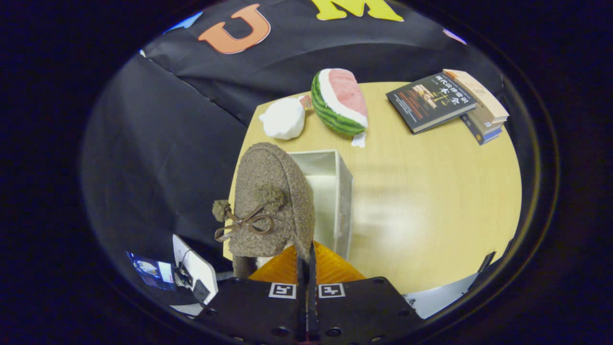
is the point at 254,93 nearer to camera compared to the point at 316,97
No
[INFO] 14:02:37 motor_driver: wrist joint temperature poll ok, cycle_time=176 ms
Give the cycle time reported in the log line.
176 ms
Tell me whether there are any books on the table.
Yes, there are books on the table.
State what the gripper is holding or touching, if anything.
It appears to be holding a brown slipper-like item with a bow and pom-poms.
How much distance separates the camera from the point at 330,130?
48.1 centimetres
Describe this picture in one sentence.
A fisheye view shows a gripper with a brown slipper-like item over a light box on a wooden table, with a watermelon-slice plush, a white object and some books nearby.
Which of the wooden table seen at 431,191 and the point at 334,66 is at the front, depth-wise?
The wooden table seen at 431,191
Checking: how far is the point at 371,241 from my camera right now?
32.0 centimetres
